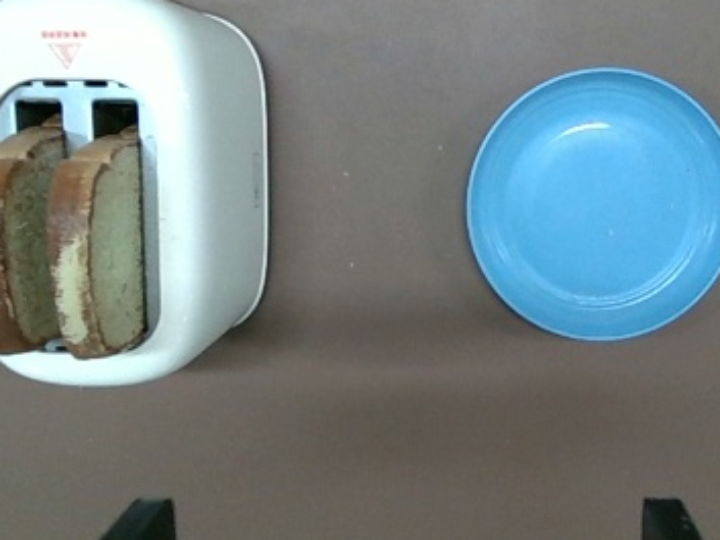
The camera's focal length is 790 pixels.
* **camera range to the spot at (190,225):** 0.453 m
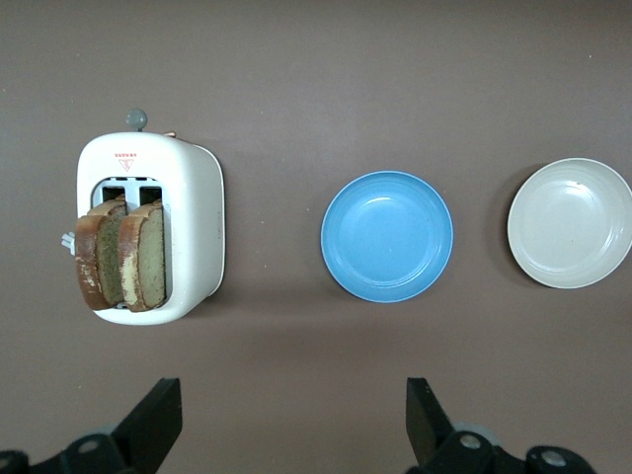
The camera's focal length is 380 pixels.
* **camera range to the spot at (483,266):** 0.604 m
